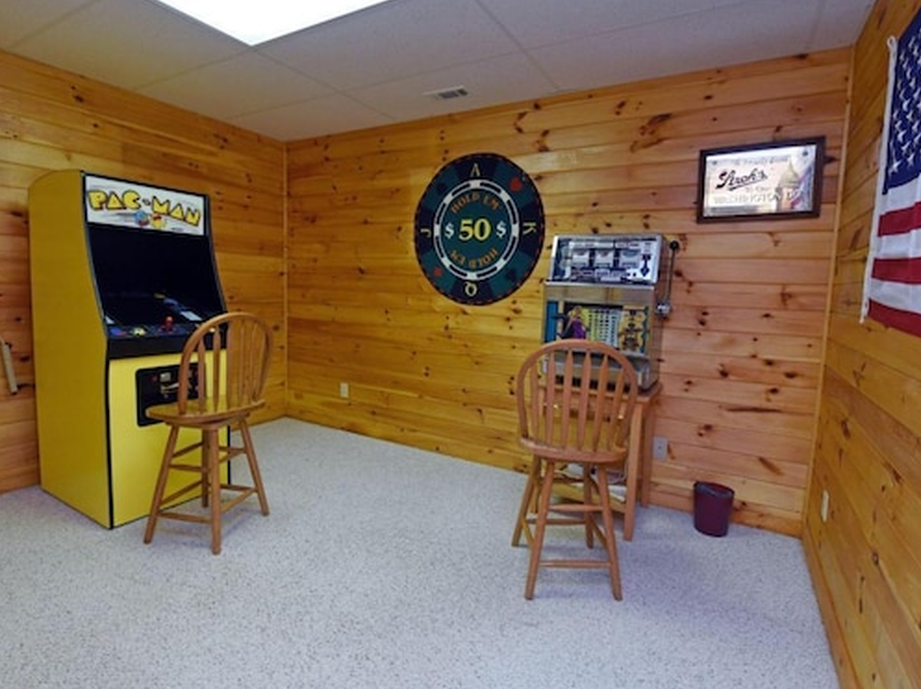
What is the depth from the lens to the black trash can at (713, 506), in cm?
250.2
